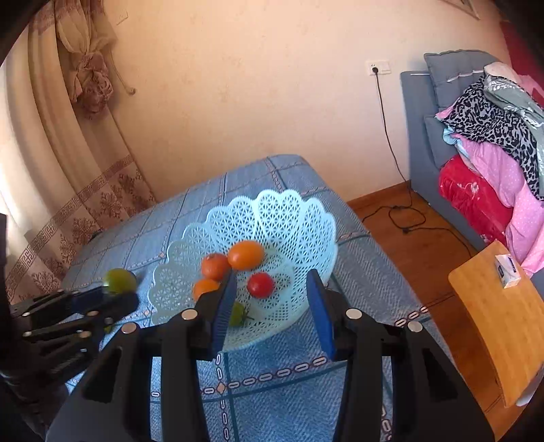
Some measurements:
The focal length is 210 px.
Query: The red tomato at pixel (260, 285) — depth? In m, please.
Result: 0.200m
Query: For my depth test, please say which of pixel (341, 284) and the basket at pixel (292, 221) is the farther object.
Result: the basket at pixel (292, 221)
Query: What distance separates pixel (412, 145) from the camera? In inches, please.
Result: 43.6in
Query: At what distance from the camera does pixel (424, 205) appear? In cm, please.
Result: 118.2cm
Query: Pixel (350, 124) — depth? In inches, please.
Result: 42.3in
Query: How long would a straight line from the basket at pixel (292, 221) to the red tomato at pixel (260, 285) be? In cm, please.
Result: 9.6cm
